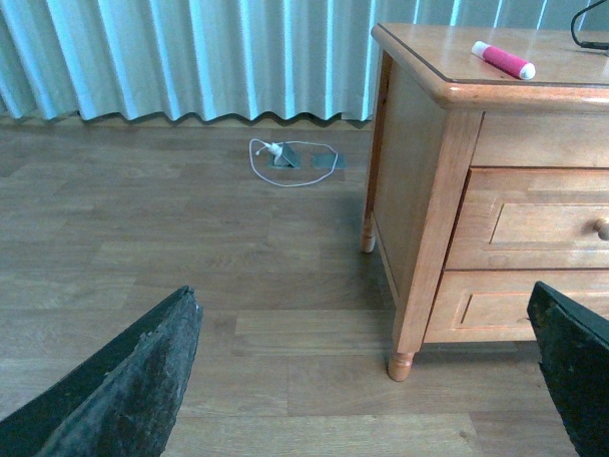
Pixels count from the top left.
Operator: tcp to the top drawer seen at x=566, y=140 along the approach axis, how far
Report lengths in centimetres. Format: JSON
Robot: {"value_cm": 33.8}
Operator: Would the gripper still be short of the pink marker after advancing 20 cm in the direction it points? Format: JSON
Robot: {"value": true}
Operator: I'm trying to aim at the pink marker — tell me the sideways and up/down shift. Report lengths in centimetres. Format: JSON Positive means right and down.
Robot: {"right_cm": 18.8, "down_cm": -0.7}
Operator: Do we move right or left to line up with the top drawer seen at x=566, y=140? Format: JSON
Robot: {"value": "right"}
